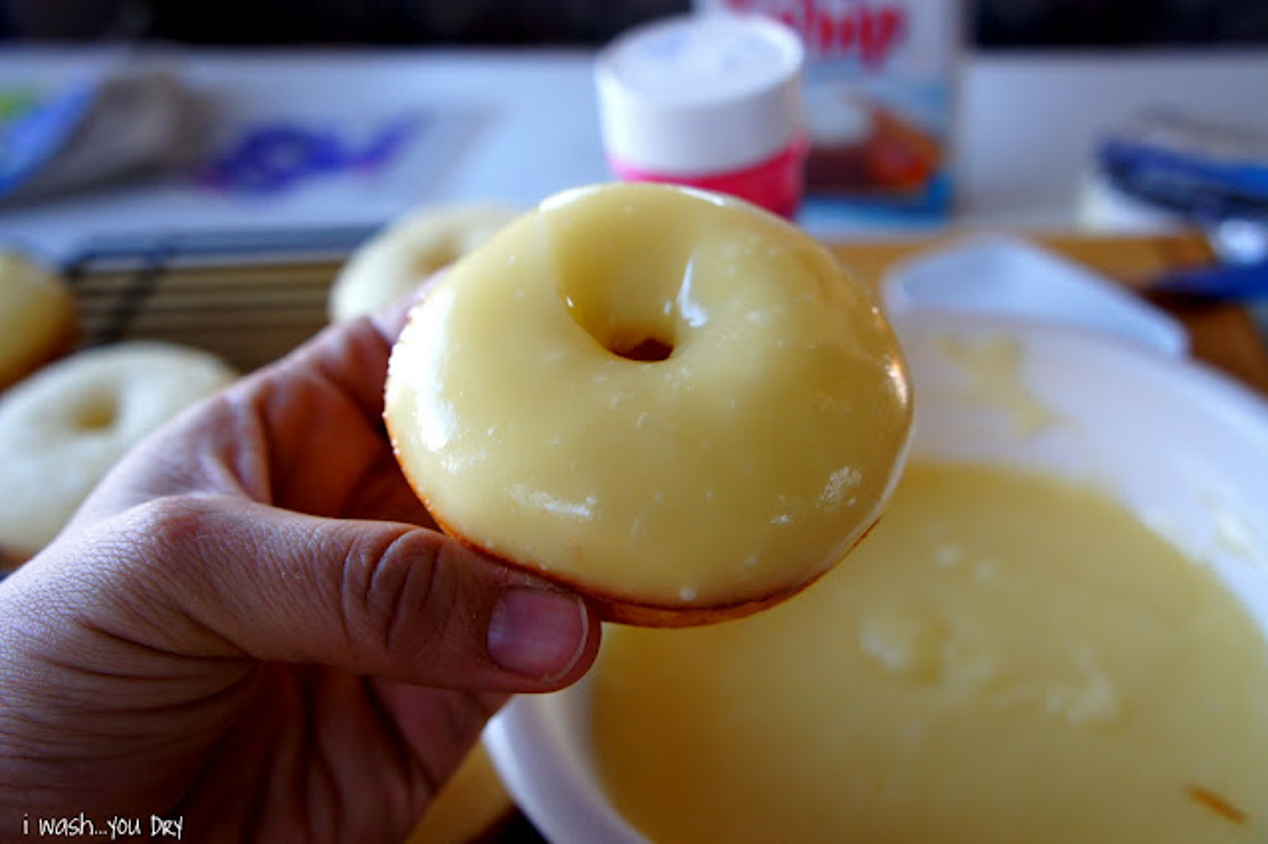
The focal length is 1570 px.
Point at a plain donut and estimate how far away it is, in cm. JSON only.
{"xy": [411, 256], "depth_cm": 39.1}
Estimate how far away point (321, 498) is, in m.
0.308
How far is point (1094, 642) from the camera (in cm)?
31.2
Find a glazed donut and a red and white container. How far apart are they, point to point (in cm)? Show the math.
Glazed donut: pixel (650, 403), depth ≈ 24.2 cm
Red and white container: pixel (708, 107), depth ≈ 34.5 cm
Offset across the image ≈ 6.7 cm
Depth offset = 34.5 - 24.2 = 10.3 cm
Total distance = √(offset across the image² + depth offset²) = √(6.7² + 10.3²) = 12.3 cm
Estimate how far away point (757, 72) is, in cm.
35.6
